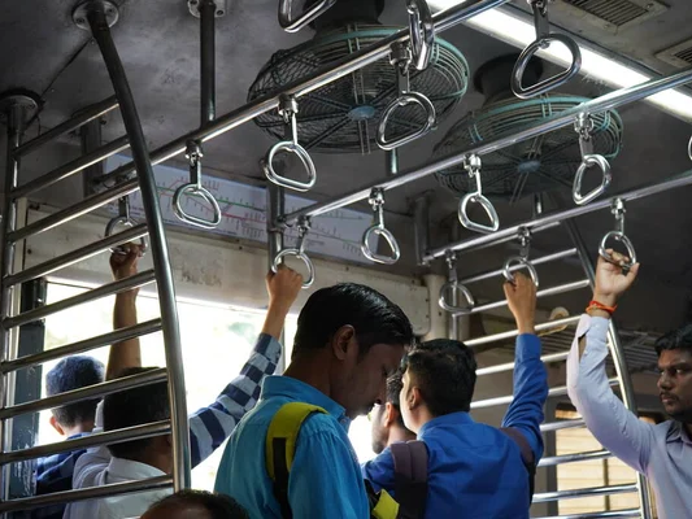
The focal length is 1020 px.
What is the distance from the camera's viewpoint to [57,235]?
14.2 ft

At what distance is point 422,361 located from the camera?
3.55m

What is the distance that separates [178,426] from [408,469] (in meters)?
0.81

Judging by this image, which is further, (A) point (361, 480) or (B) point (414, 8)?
(B) point (414, 8)

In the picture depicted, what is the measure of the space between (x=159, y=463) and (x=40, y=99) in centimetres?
173

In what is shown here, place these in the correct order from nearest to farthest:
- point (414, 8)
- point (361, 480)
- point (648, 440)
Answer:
point (361, 480) < point (414, 8) < point (648, 440)

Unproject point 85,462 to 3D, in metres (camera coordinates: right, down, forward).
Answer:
(-0.92, 0.72, 3.62)

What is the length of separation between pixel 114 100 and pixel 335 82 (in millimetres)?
739

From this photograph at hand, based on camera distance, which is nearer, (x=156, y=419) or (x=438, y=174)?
(x=156, y=419)

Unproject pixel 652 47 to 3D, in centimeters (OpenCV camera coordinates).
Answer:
(117, -81, 390)

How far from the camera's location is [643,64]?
3990 millimetres

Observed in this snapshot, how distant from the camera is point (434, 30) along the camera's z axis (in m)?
2.70

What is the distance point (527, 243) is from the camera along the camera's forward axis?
4452mm

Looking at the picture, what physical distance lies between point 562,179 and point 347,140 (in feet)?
3.30

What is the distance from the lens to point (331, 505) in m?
2.11

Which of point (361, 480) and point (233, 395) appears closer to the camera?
point (361, 480)

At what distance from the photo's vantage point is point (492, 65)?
4.16m

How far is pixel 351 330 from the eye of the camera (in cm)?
242

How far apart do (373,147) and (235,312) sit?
1.29m

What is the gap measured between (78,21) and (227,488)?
6.73ft

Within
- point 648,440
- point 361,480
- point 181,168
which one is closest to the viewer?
point 361,480

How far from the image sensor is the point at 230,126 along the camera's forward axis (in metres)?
3.35

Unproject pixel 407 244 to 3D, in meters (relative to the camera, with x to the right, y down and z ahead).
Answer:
(0.34, -0.08, 5.74)
